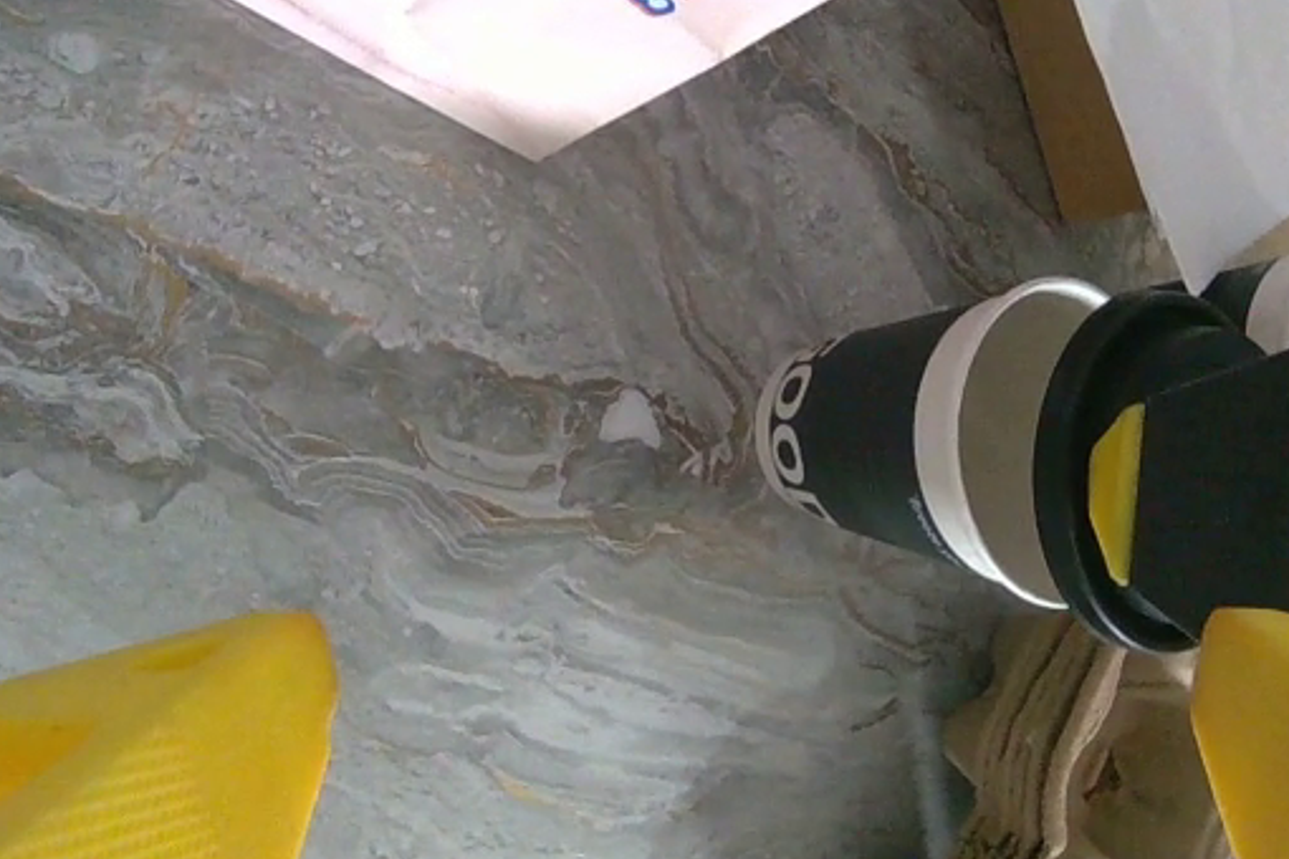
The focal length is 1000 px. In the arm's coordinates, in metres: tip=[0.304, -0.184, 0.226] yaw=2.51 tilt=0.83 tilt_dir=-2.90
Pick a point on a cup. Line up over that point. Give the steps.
Cup: pixel (928, 435)
Going straight down, the gripper lands at: (313, 525)
Error right in the image: about 0.127 m
Error up in the image: about 0.024 m
Image right, in the arm's axes = (cos(yaw), sin(yaw)) = (cos(2.51), sin(2.51)) = (-0.807, 0.590)
Image up, in the arm's axes = (-sin(yaw), cos(yaw)) = (-0.590, -0.807)
Move = error right * image right + error up * image up = 0.127 * (-0.807, 0.590) + 0.024 * (-0.590, -0.807) = (-0.117, 0.056) m
Goal = tip + move = (0.304, -0.184) + (-0.117, 0.056) = (0.187, -0.128) m
Distance to move = sqrt((-0.117)^2 + 0.056^2) = 0.130 m
Lined up before moving (within 0.02 m)? 0.130 >= 0.02, so no
